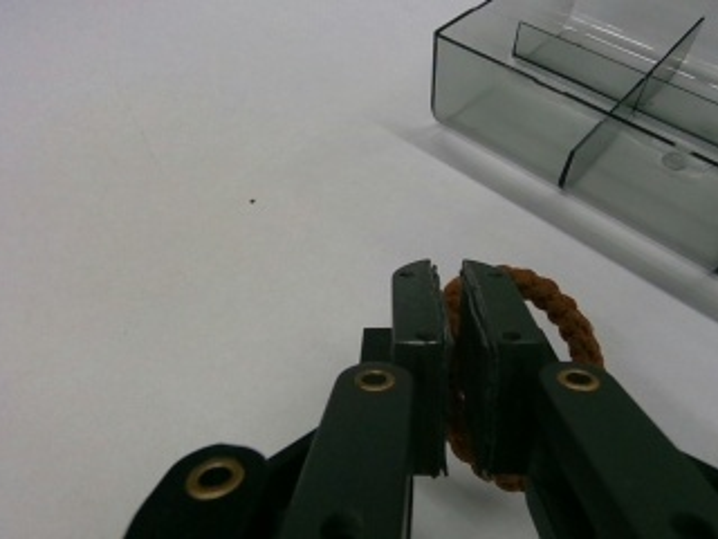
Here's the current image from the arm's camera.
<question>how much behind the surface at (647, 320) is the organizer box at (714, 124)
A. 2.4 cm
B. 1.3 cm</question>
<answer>A</answer>
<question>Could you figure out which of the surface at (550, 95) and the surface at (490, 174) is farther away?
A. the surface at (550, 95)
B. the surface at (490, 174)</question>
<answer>B</answer>
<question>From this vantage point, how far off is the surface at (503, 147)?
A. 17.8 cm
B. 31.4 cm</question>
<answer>A</answer>
